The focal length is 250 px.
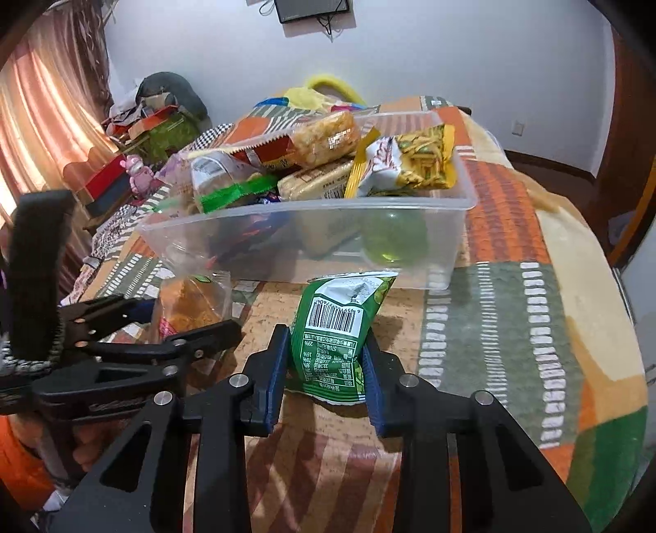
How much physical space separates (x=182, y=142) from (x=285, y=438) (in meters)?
1.85

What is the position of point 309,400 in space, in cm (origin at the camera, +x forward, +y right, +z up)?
(11.8, -0.6, -6.6)

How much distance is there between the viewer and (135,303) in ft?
0.52

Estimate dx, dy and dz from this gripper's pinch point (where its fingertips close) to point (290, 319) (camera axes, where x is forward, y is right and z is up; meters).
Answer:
(0.033, -0.021, 0.006)

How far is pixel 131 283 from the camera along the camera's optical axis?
286mm

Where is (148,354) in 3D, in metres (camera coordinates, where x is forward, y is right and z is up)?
(0.102, -0.087, -0.041)

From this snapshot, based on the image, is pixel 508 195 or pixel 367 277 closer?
pixel 367 277

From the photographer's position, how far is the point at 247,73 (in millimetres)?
1189

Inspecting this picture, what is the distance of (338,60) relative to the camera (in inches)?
42.19

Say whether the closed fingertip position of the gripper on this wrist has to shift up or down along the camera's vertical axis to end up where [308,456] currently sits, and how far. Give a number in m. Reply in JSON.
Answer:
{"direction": "down", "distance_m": 0.052}

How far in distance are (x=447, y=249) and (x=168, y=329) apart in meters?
0.17

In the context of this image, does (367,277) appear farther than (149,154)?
No

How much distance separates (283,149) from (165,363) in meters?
0.16

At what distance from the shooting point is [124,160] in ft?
2.73

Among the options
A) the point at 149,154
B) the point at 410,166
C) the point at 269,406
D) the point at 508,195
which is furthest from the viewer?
the point at 149,154

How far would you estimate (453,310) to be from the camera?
137 mm

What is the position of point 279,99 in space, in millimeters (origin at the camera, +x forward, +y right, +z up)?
(696, -136, 575)

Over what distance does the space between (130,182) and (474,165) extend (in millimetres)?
1261

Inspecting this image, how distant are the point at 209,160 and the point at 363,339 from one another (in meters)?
0.16

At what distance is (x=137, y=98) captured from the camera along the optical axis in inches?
43.78

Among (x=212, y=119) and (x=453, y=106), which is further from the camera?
(x=212, y=119)

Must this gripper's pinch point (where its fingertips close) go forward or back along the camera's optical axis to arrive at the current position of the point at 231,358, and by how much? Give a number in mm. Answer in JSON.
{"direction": "forward", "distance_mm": 22}

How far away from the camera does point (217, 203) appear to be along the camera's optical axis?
0.15 m

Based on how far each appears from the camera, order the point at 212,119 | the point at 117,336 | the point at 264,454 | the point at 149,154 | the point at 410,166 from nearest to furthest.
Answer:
the point at 264,454 → the point at 410,166 → the point at 117,336 → the point at 149,154 → the point at 212,119

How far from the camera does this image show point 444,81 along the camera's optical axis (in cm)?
102.2

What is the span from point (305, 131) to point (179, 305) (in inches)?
5.79

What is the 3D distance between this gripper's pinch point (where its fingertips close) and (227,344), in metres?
0.07
